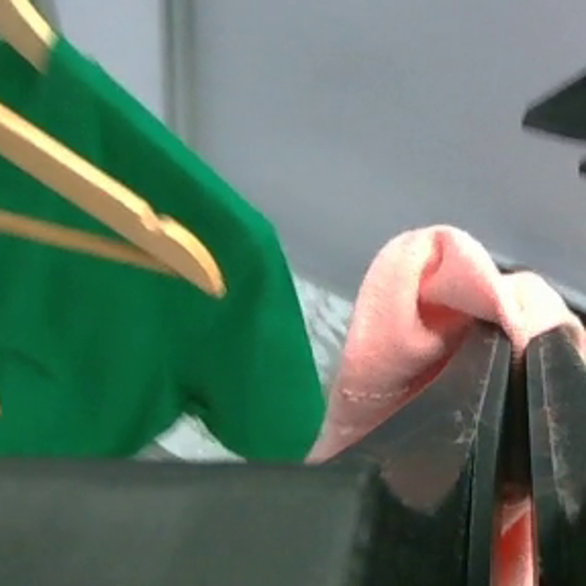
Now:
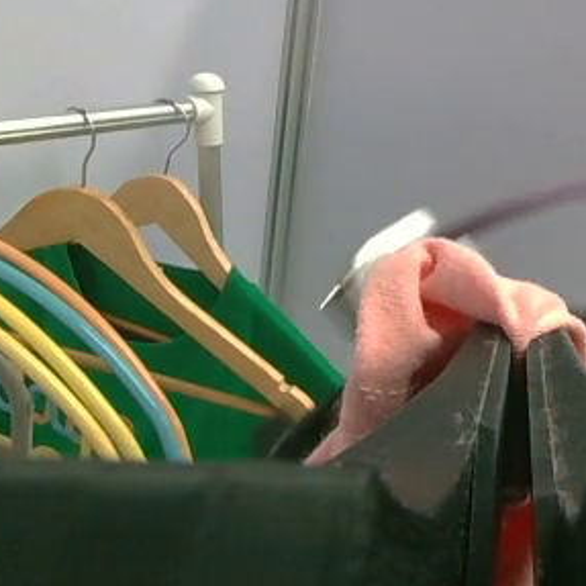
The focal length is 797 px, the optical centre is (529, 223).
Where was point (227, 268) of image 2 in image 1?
[48, 38]
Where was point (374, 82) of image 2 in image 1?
out of view
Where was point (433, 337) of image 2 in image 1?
moved
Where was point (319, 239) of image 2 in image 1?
out of view
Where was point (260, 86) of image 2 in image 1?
out of view
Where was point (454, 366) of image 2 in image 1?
on the gripper
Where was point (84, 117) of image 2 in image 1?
out of view
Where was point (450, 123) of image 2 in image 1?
out of view
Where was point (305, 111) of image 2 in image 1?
out of view
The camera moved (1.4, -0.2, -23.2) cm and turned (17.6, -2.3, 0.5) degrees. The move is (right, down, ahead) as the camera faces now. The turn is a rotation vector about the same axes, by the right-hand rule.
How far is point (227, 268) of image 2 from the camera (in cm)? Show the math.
Match in image 1: (48, 38)
Lens distortion: too large to triangulate
Estimated depth ~ 67.7 cm
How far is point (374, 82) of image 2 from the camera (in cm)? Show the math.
Match in image 1: out of view, so can't triangulate
Estimated depth ~ 105.5 cm
